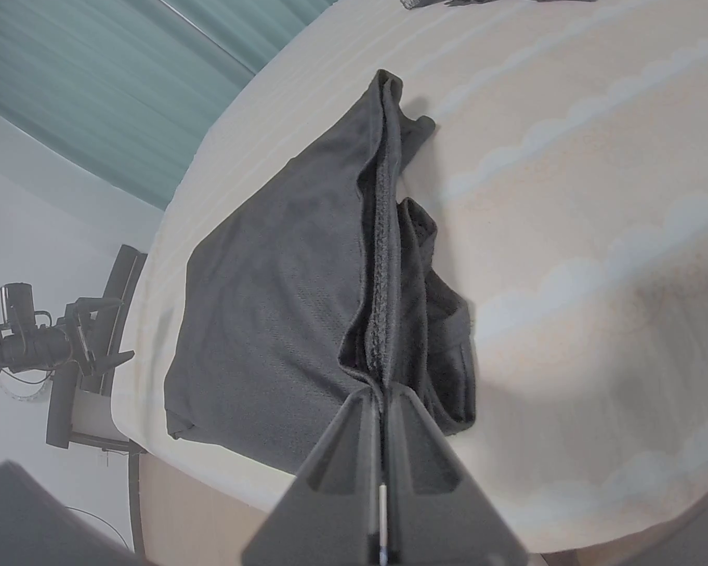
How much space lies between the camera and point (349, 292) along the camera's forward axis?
0.477ft

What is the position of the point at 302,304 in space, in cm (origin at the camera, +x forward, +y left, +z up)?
(16.1, 3.1, -1.3)

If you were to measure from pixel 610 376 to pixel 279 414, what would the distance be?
0.514 ft

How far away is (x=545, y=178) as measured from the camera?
0.335ft

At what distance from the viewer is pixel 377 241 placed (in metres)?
0.121

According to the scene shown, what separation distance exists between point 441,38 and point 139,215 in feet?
9.172

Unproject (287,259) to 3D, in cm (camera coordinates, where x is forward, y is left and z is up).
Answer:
(18.6, 4.7, 1.6)

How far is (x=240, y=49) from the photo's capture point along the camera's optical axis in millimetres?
1149

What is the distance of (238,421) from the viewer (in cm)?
16.5

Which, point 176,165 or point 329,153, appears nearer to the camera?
point 329,153

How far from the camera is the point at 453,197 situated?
13.5cm

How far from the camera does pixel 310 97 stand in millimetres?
343

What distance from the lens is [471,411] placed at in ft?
0.311

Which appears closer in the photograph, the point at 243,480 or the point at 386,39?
the point at 243,480

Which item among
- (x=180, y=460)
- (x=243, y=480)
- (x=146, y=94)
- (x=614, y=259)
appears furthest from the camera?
(x=146, y=94)

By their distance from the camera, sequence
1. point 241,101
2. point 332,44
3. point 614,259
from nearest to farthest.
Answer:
point 614,259 → point 332,44 → point 241,101

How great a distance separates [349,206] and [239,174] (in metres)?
0.341

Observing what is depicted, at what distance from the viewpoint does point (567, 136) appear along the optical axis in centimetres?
9.8

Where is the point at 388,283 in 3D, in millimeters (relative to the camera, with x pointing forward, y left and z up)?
(111, -14, 0)

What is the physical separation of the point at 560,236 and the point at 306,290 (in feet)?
0.447

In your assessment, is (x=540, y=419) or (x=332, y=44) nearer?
(x=540, y=419)

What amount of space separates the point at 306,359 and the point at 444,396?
77 millimetres

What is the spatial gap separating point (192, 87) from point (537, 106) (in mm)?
2001
